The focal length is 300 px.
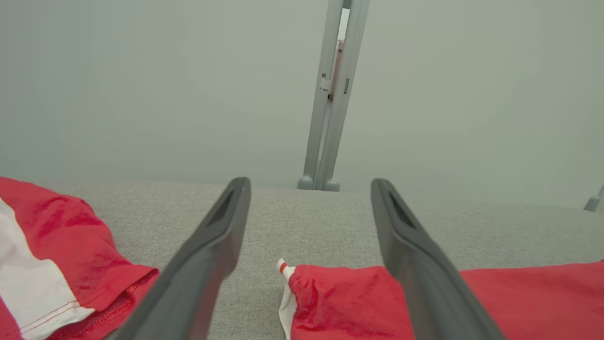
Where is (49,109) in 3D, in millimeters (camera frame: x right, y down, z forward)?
(-542, -130, 630)

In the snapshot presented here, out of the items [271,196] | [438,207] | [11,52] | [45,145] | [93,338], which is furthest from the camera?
[45,145]

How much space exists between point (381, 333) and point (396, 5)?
2.110 feet

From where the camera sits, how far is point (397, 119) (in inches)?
29.39

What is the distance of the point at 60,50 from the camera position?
0.586 meters

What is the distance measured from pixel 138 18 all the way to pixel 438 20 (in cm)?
62.8

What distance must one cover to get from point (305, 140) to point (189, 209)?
426 mm

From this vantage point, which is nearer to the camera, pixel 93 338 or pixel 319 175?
pixel 93 338

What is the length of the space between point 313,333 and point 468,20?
0.738m

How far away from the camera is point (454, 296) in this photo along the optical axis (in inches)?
2.51

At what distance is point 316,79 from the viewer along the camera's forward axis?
27.09 inches

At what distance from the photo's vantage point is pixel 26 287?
0.669ft

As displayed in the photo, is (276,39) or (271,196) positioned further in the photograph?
(276,39)

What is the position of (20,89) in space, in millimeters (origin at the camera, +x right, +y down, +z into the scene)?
(-587, -169, 603)

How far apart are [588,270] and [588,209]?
931 mm

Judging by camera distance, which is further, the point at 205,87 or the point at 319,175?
the point at 319,175

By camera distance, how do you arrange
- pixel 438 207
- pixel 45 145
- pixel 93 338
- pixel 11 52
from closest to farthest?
pixel 93 338, pixel 438 207, pixel 11 52, pixel 45 145

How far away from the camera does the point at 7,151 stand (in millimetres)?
651

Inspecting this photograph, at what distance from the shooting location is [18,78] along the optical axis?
59.4 cm

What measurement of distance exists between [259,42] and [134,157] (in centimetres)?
39.5

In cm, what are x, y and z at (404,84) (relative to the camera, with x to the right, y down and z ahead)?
(24.3, -20.2, 71.1)

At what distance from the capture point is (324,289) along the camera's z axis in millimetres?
223

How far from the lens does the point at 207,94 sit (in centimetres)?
66.7
